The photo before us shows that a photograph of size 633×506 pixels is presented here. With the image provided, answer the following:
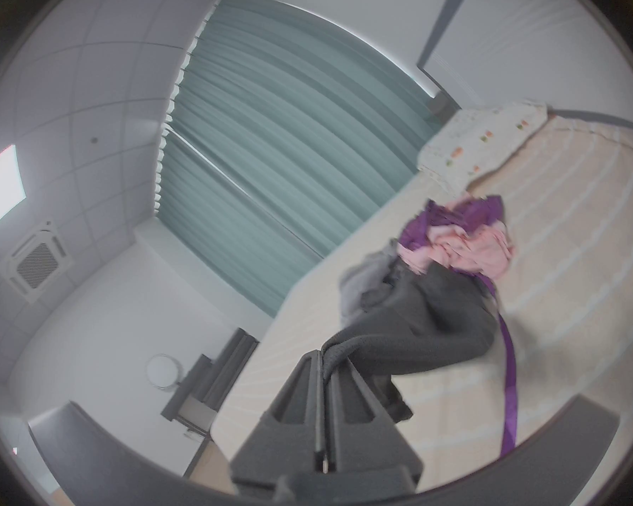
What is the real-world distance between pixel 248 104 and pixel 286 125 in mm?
426

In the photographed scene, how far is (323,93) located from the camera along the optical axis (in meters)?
1.132

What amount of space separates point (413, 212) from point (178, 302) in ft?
10.472

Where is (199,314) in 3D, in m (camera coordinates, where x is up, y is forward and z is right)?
(-0.946, 2.486, -1.834)

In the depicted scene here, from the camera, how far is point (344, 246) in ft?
4.218

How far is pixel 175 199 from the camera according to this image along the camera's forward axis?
2194 mm

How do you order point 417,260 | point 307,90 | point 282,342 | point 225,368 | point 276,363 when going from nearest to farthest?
point 417,260 → point 276,363 → point 282,342 → point 307,90 → point 225,368

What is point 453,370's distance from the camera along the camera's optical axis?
0.207 m

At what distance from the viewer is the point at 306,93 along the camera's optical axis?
3.803ft

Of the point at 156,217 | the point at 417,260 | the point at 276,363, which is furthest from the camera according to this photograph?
the point at 156,217

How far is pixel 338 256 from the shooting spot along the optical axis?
1250 mm

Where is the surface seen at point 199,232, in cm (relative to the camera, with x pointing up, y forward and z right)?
(30.1, 238.4, -168.9)

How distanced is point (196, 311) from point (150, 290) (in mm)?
824

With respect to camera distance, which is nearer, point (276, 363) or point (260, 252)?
point (276, 363)

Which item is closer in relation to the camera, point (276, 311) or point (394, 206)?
point (394, 206)

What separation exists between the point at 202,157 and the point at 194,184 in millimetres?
399

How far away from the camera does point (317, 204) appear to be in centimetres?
166.7

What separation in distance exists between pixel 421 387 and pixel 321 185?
5.110 feet

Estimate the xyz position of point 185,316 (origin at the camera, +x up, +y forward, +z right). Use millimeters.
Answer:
(-961, 2351, -2007)

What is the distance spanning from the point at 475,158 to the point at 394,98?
1.046 meters

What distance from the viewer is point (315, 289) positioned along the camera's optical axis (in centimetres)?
115.9

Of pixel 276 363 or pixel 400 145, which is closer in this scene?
pixel 276 363

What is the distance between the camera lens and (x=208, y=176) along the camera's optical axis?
1833mm
